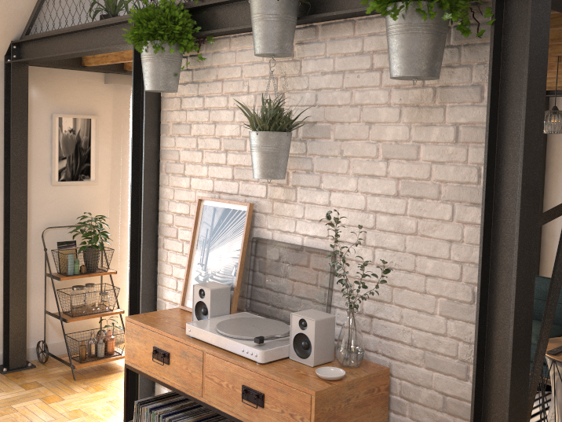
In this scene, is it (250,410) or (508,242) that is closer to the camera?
(508,242)

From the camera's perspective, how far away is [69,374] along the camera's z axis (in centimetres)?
532

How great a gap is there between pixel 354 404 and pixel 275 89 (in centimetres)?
131

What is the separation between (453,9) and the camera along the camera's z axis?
233 centimetres

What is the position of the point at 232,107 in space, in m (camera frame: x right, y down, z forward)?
(-0.24, -0.51, 3.42)

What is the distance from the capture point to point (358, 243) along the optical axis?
9.02 feet

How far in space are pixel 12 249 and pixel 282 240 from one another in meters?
2.87

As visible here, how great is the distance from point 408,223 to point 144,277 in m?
1.79

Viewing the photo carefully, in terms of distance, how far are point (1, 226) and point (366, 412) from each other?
12.1ft

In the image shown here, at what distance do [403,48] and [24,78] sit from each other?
12.1 ft

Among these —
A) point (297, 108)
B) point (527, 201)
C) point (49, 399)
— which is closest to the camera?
point (527, 201)

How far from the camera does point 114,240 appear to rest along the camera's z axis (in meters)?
5.97

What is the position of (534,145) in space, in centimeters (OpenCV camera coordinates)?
(83, -21, 230)

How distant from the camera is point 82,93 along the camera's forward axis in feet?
18.6

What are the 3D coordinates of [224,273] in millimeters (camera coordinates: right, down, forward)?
(-272, 304, 3375)

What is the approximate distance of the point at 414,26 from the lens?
7.62 ft

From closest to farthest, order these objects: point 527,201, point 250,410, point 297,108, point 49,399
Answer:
point 527,201, point 250,410, point 297,108, point 49,399

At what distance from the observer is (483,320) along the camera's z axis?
7.94ft

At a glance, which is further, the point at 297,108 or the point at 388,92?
the point at 297,108

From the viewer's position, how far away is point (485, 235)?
2.38 metres

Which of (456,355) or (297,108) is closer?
(456,355)

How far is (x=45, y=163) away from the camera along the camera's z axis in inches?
217

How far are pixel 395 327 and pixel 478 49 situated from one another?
110 centimetres
